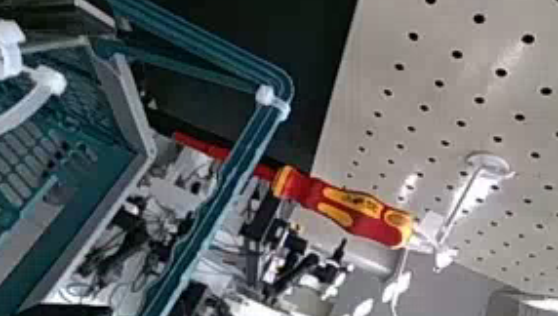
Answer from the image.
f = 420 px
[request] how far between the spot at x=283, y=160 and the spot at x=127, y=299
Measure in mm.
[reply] Approximately 2511 mm
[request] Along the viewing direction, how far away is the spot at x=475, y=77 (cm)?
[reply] Approximately 25.8 cm
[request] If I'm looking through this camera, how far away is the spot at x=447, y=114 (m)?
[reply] Approximately 0.295 m
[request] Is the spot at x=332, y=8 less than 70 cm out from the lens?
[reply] Yes
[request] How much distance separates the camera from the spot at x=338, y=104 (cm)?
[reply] Approximately 34.4 cm
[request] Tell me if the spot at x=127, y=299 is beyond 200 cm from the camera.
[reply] Yes
